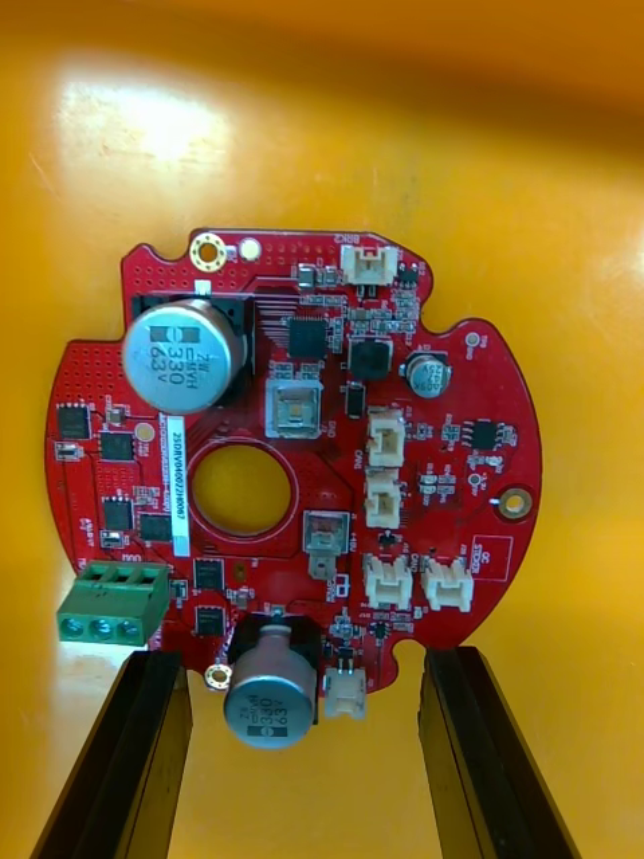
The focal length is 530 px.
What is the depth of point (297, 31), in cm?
8.5
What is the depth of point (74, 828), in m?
0.07
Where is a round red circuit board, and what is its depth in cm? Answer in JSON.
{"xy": [290, 470], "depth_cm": 9.5}
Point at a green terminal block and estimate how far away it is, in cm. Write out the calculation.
Location: (114, 604)
Edge pixels: (64, 599), (167, 607)
Span in pixels = √((167 - 64)² + (607 - 599)²) = 103 px
True span ≈ 1.8 cm
Distance = focal length · true span / span in pixels = 530 · 1.8 / 103 = 9.3 cm
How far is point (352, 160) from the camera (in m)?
0.09
